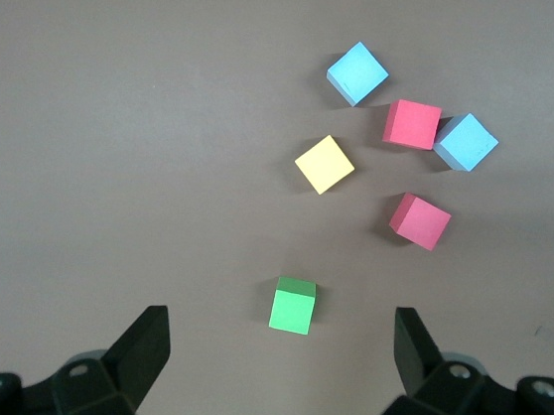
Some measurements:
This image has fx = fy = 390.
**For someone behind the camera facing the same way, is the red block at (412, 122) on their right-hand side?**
yes

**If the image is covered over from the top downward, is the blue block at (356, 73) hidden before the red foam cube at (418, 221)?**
yes

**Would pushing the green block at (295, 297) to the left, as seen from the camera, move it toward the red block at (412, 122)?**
no

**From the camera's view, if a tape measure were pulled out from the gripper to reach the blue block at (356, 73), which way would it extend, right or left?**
right

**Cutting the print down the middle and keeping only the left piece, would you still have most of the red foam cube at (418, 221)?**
no

